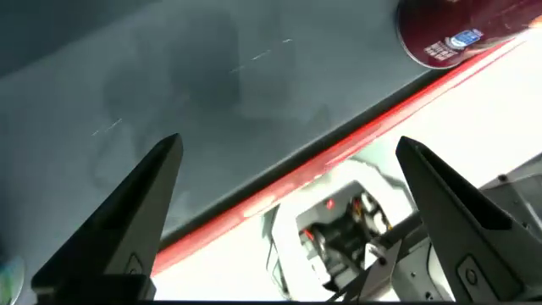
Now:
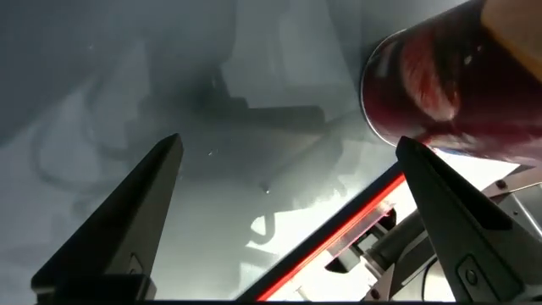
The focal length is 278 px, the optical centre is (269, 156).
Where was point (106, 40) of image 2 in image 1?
out of view
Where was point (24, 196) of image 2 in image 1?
[149, 41]
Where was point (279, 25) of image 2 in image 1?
out of view
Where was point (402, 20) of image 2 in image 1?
out of view
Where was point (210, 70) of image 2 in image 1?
out of view
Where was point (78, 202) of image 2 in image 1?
[185, 54]
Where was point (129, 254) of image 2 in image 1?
on the gripper
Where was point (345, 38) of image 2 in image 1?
out of view
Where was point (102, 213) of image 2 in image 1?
on the gripper
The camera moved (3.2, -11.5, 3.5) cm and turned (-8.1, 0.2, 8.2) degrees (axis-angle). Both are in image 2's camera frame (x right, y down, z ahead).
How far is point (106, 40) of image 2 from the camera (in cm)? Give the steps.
Same point in image 1: out of view, so can't triangulate
Depth by eye: about 14.2 cm
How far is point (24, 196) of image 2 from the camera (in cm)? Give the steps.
Same point in image 1: (149, 41)
Lens distortion: small
Corrected for the turn = (149, 41) rotated by (8.1, -0.2, -8.2) degrees = (120, 12)
Shift in y = 12 - 196 = -184 px
Pixels from centre = 12 - 156 = -144 px
Depth = (focal length * move down - pixels from centre * move ahead) / shift = (278 * (-11.5) - (-144) * 3.5) / (-184) = (-3197 - (-504)) / (-184) = -2693 / (-184) = 14.6 cm
